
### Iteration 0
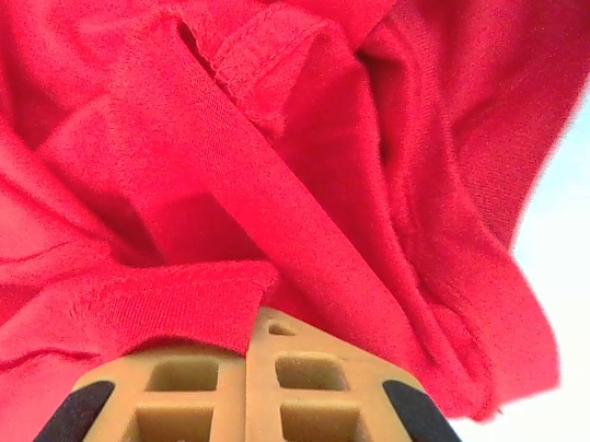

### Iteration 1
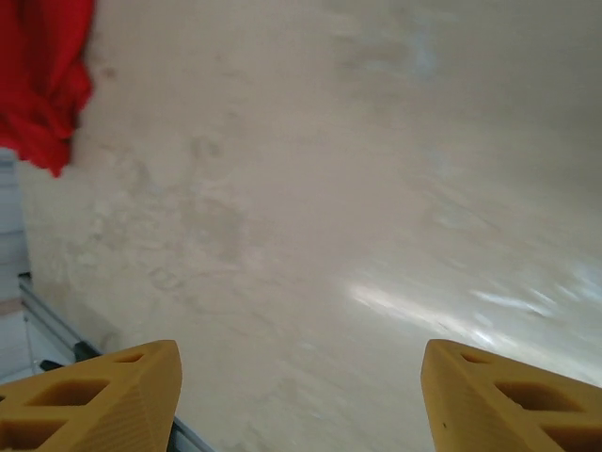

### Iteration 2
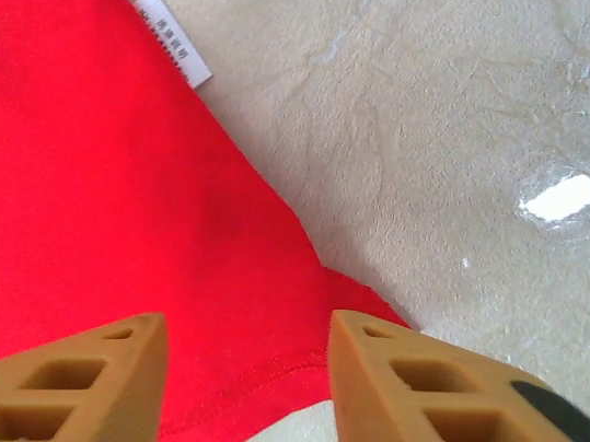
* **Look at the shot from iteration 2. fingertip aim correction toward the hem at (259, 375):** Right: 0.00 m, down: 0.04 m
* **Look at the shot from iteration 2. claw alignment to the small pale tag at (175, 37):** Left: 0.02 m, up: 0.05 m
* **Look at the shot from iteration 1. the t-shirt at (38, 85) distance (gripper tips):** 0.38 m
